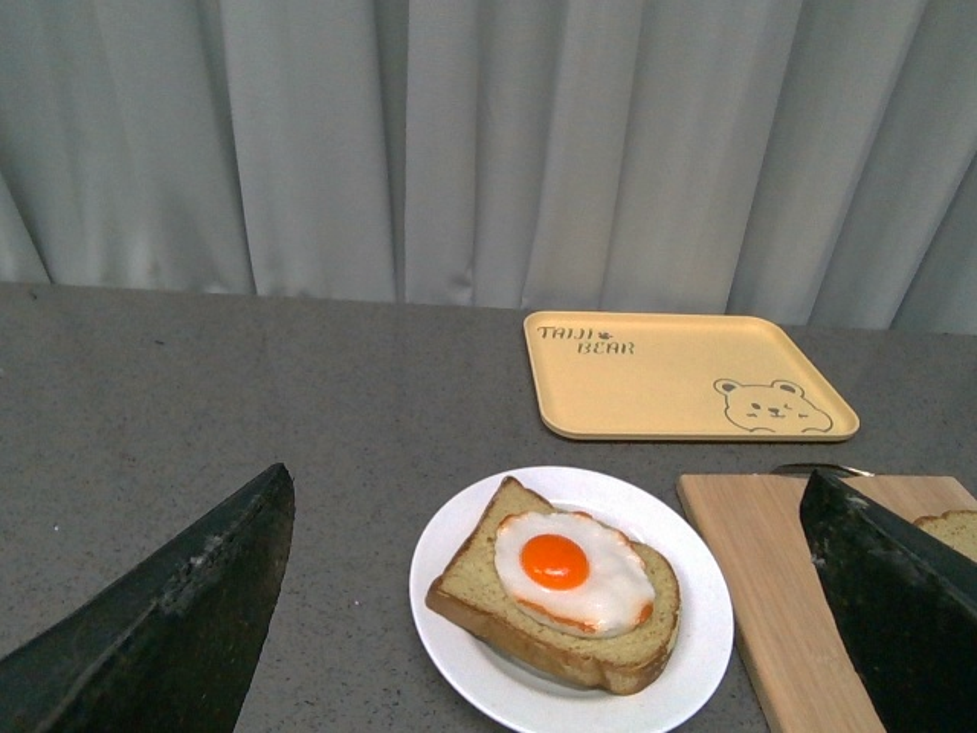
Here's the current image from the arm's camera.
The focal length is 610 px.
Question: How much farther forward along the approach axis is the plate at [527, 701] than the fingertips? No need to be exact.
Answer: Roughly 12 cm.

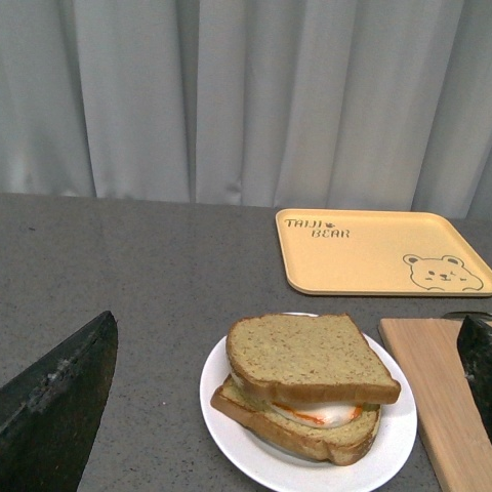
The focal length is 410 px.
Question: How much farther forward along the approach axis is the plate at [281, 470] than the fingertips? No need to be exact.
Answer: Roughly 12 cm.

